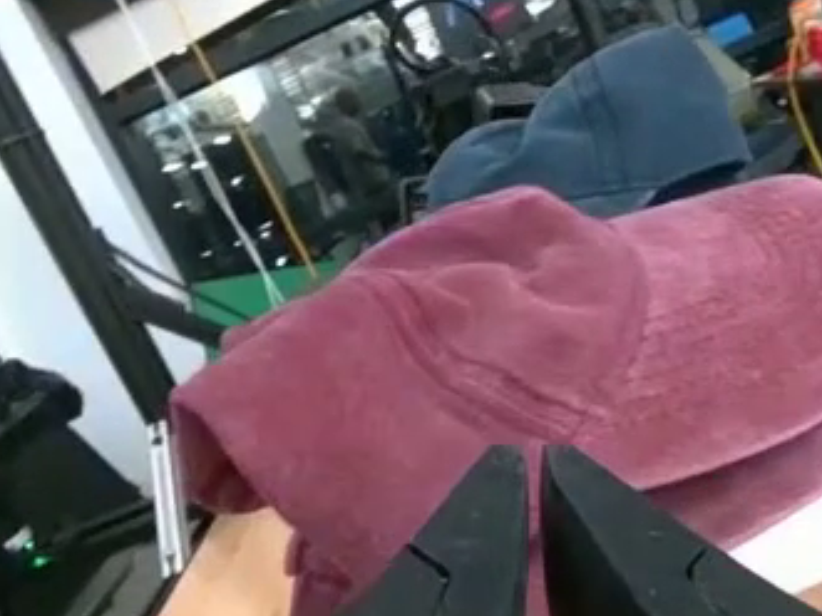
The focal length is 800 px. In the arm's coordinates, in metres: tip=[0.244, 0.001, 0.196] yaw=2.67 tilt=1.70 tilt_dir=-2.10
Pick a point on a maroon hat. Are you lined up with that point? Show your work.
Maroon hat: at (649, 361)
Going straight down, the gripper lands: below the image
Error right in the image ≈ 0.030 m
Error up in the image ≈ 0.095 m
Image right, in the arm's axes = (cos(yaw), sin(yaw)) = (cos(2.67), sin(2.67)) = (-0.891, 0.454)
Image up, in the arm's axes = (-sin(yaw), cos(yaw)) = (-0.454, -0.891)
Move = error right * image right + error up * image up = 0.030 * (-0.891, 0.454) + 0.095 * (-0.454, -0.891) = (-0.070, -0.071) m
New position = tip + move = (0.244, 0.001) + (-0.070, -0.071) = (0.174, -0.070) m
Distance to move = sqrt((-0.070)^2 + (-0.071)^2) = 0.100 m
Lined up (within 0.02 m)? 0.100 >= 0.02, so no
